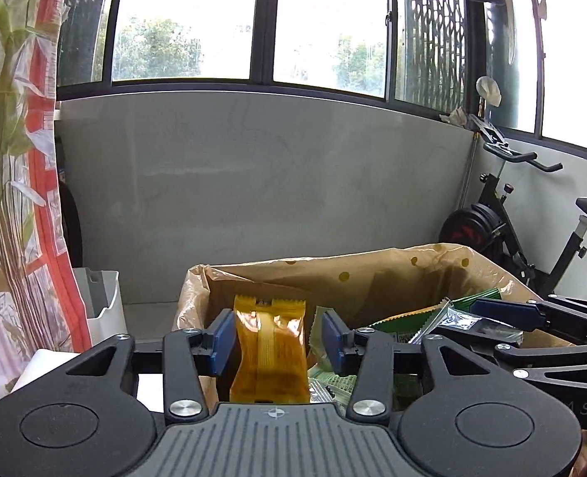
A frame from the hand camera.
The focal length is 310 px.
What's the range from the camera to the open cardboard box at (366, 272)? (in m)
0.30 m or so.

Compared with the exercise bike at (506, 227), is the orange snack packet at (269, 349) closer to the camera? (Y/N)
Y

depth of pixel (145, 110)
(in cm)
That's 111 cm.

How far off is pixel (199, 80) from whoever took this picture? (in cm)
I'd say 124 cm.

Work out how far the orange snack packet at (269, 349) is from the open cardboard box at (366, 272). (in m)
About 0.19 m, straight-line.

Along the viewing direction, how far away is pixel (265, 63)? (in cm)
I'd say 133 cm.

